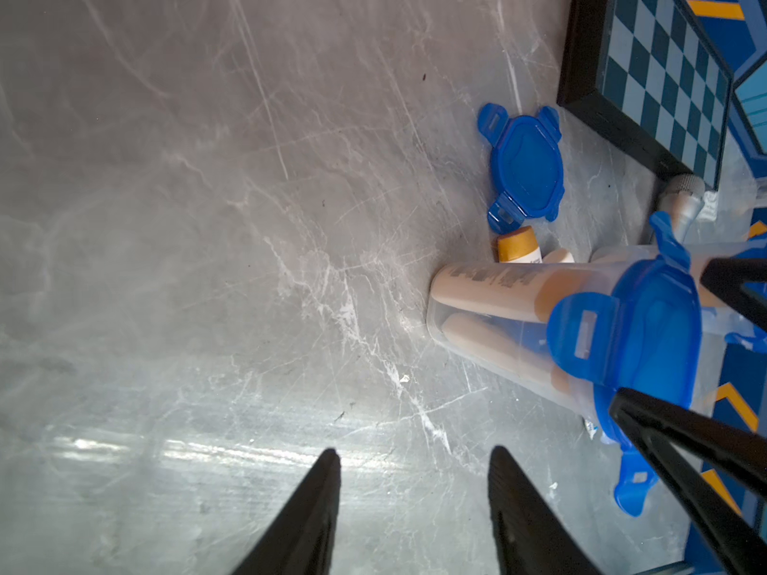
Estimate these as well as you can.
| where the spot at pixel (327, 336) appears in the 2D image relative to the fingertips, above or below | Above |
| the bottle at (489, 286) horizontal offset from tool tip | Right 4.5 cm |
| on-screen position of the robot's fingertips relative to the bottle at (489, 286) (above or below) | Below |
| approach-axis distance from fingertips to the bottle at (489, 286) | 11.6 cm |
